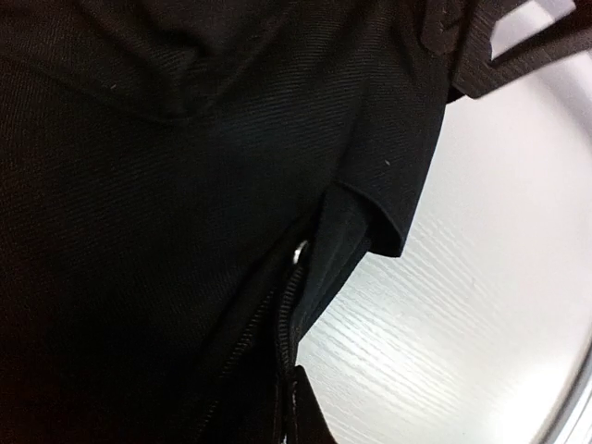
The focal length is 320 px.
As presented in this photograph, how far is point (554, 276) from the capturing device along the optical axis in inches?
6.97

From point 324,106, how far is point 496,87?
0.07 m

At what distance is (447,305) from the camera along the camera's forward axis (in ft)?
0.55

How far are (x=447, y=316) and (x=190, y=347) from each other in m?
0.14

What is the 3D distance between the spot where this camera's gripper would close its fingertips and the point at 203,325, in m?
0.04

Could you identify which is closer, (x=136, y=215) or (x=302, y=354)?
(x=136, y=215)

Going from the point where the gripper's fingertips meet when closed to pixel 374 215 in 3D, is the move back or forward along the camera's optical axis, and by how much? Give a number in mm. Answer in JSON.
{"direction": "forward", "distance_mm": 31}

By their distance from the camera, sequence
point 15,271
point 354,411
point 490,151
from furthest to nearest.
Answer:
point 490,151
point 354,411
point 15,271

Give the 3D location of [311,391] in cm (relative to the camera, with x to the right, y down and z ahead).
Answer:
(0.6, 4.7, 7.5)

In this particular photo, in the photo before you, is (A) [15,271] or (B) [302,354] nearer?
(A) [15,271]

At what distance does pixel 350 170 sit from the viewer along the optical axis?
11.9 cm

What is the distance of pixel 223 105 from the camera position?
10.9 centimetres

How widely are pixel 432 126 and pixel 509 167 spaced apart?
0.11 meters

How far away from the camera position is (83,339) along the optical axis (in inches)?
3.83

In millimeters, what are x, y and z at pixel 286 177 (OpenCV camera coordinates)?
(-1, -14, 114)

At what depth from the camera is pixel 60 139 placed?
3.71 inches

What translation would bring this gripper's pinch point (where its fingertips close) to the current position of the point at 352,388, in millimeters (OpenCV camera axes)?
(35, 42, 59)

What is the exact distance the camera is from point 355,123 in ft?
0.40

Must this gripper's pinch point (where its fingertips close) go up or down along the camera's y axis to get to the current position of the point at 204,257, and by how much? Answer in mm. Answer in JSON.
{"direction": "up", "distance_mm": 37}

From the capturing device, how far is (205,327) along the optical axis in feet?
0.35

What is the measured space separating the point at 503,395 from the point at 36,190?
0.28 meters

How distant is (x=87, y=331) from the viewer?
0.10 metres

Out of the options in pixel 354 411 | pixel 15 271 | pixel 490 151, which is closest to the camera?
pixel 15 271

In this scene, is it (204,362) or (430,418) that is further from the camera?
(430,418)

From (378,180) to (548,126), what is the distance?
226mm

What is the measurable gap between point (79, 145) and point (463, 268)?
0.684ft

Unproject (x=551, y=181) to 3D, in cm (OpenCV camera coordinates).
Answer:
(21.5, -2.8, 19.4)
